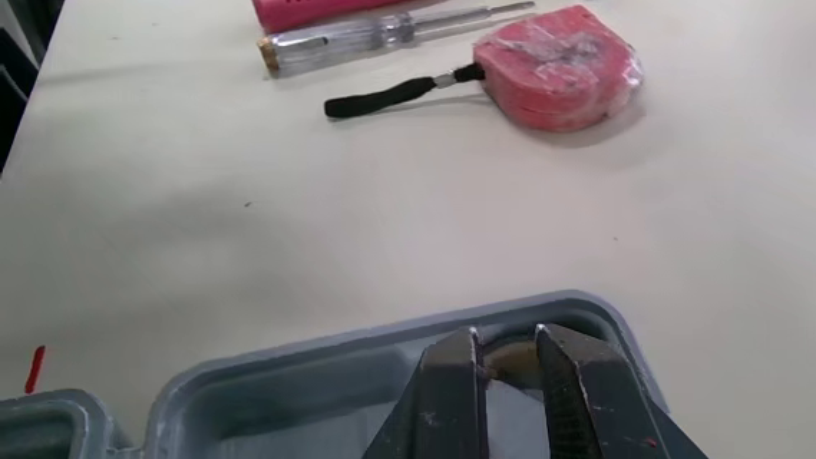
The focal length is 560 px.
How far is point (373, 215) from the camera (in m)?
0.19
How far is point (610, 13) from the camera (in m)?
0.26
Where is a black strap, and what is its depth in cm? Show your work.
Pixel: (354, 105)
Endpoints: (324, 112), (482, 73)
Apparent size = sqrt((482 - 324)^2 + (112 - 73)^2) = 163 px
Actual size: about 6.5 cm
Depth = focal length * actual size / apparent size = 560 * 6.5 / 163 = 22.3 cm
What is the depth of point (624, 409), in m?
0.07
